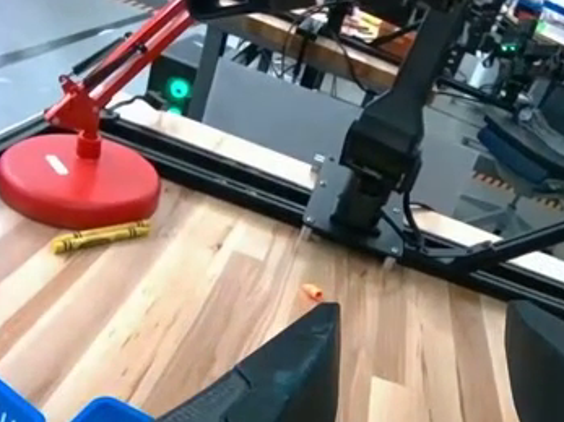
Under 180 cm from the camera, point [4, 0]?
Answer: No
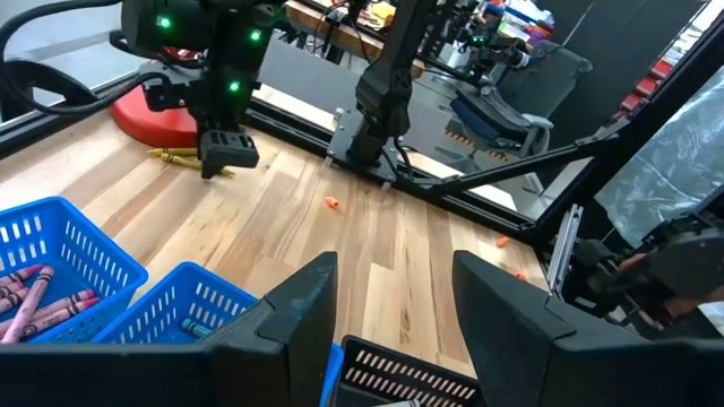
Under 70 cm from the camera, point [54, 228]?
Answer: Yes
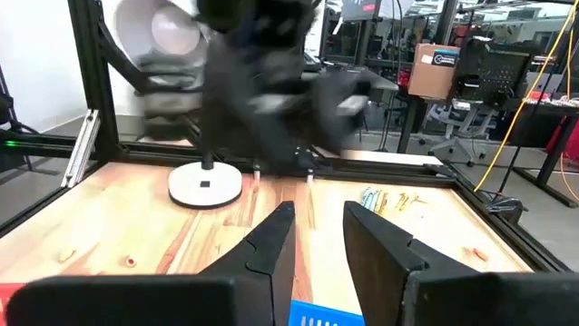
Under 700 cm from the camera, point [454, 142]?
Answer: Yes
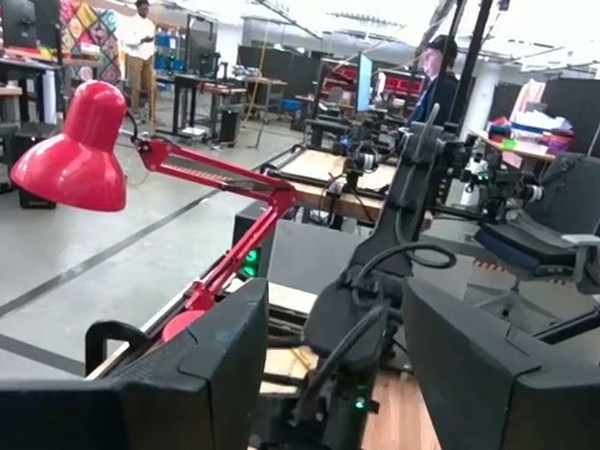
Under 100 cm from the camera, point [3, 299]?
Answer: No
